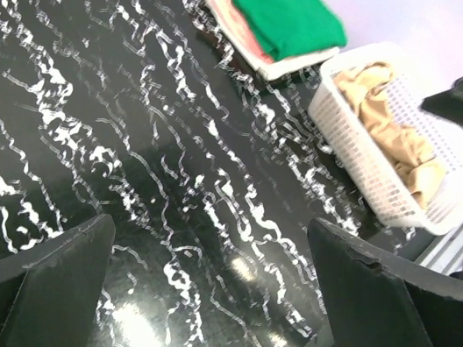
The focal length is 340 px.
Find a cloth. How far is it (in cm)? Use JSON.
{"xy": [408, 150], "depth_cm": 64.5}
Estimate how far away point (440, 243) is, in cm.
68.8
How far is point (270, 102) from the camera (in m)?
0.652
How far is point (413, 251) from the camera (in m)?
0.653
